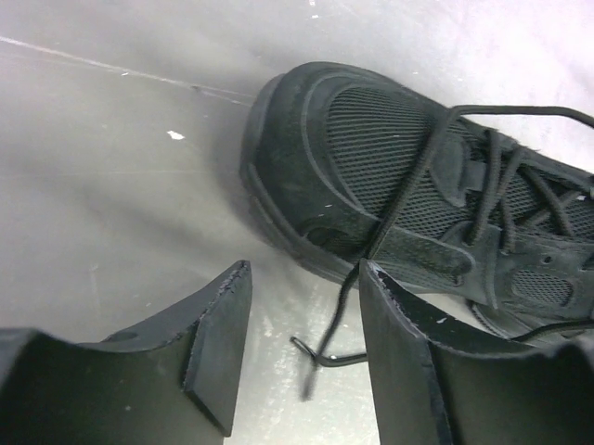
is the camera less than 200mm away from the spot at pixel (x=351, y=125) Yes.
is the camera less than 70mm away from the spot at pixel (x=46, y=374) Yes.
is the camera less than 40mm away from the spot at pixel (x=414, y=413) No.
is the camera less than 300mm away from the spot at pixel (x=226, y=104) Yes.
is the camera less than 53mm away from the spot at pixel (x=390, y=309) No.
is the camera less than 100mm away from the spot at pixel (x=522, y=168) No.
